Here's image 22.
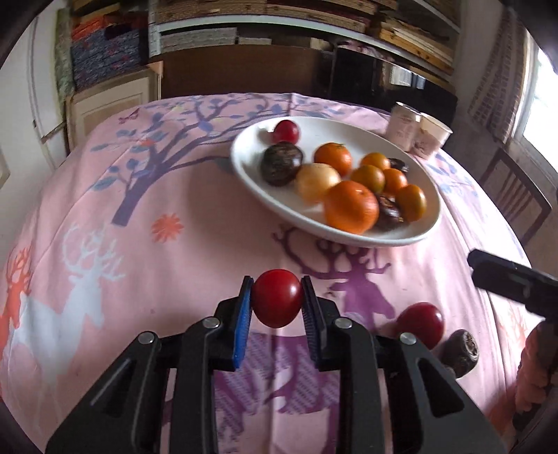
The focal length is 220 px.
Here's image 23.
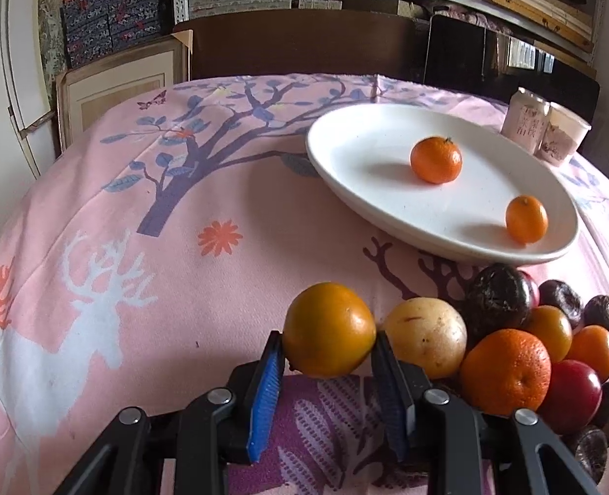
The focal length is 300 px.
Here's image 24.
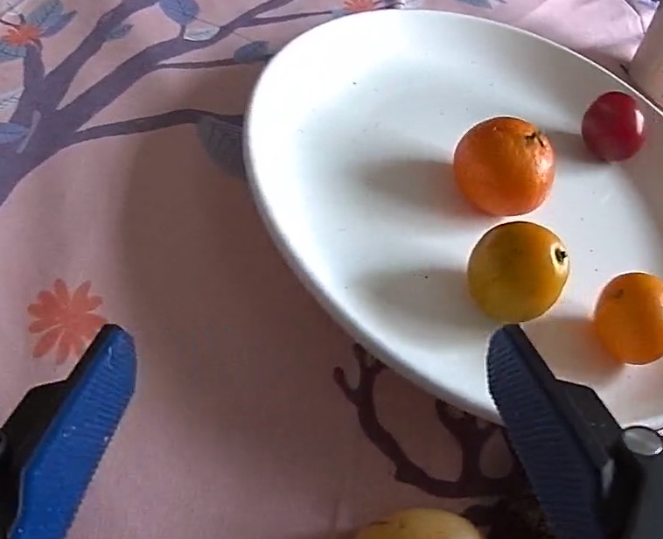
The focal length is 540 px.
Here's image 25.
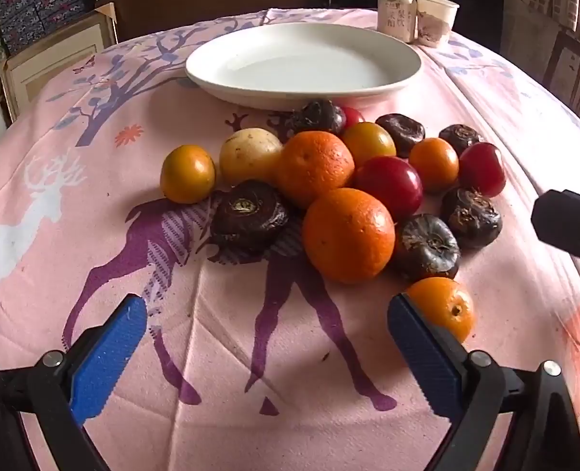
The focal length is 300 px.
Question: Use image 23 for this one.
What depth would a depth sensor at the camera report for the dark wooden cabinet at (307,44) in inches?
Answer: It's 35.8 inches away.

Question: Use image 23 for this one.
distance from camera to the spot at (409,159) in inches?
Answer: The camera is 10.9 inches from the spot at (409,159).

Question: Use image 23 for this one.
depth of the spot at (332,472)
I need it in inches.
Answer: 4.0 inches, roughly.

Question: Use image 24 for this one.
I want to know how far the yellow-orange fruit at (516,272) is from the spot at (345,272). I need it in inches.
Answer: Just about 2.5 inches.

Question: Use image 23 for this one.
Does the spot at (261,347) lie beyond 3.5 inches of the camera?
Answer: yes

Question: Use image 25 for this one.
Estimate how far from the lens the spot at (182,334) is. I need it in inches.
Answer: That's 5.2 inches.

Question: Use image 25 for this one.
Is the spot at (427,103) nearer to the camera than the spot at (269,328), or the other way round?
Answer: The spot at (269,328) is the nearer one.

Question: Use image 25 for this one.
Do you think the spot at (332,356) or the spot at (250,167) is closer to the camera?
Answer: It looks like the spot at (332,356) is nearer.

